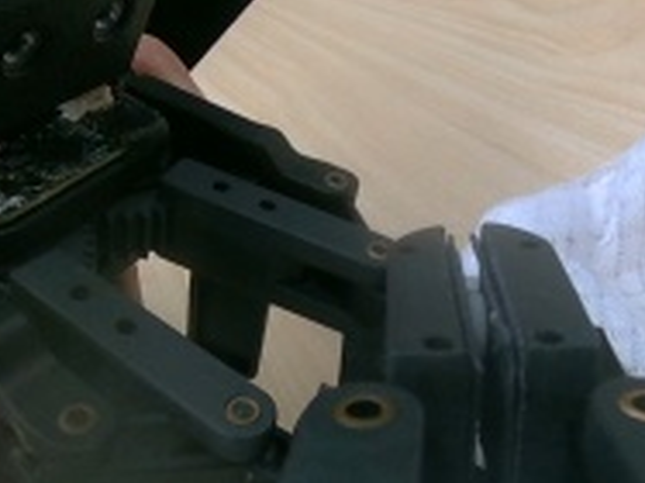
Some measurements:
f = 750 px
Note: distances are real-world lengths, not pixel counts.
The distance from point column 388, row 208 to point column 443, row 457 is 186 mm.
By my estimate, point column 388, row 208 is 259 mm from the camera.
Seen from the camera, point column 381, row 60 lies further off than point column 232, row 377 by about 184 mm.
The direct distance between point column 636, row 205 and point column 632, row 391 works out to 123 mm.
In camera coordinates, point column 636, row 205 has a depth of 179 mm.
